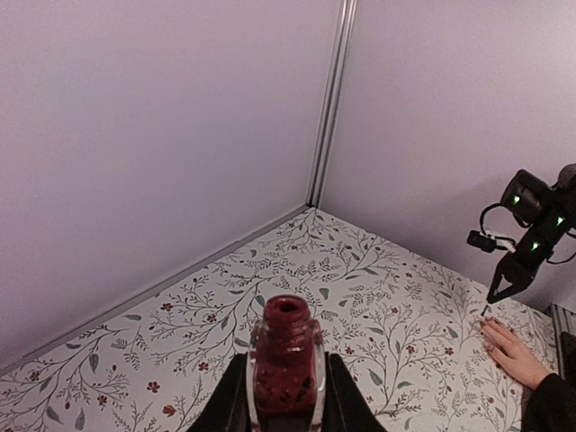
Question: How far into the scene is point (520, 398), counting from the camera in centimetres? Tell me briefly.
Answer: Looks like 33.3 centimeters.

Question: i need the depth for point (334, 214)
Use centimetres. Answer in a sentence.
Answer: I'd say 86.4 centimeters.

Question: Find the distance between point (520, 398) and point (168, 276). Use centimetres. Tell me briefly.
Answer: Close to 65.9 centimeters.

